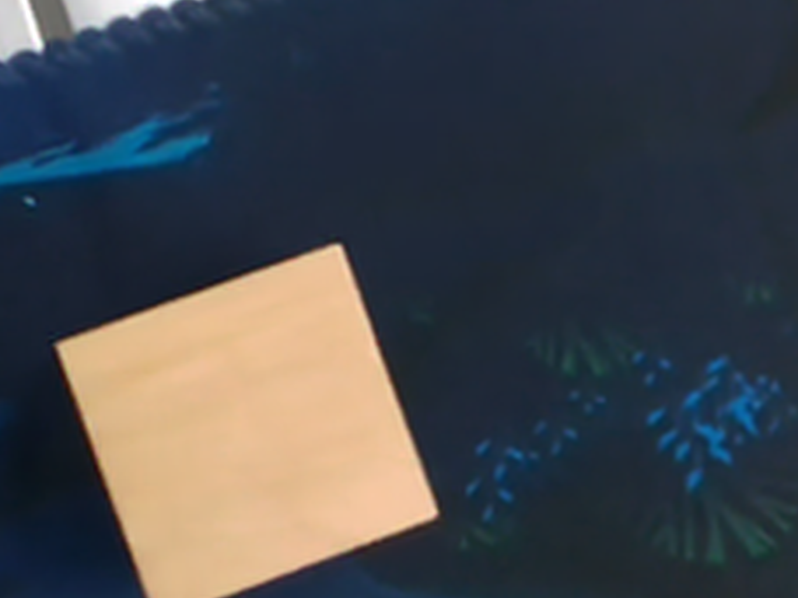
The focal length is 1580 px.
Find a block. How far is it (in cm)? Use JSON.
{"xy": [232, 386], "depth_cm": 31.6}
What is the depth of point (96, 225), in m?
0.374
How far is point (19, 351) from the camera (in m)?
0.373
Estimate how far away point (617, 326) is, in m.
0.380
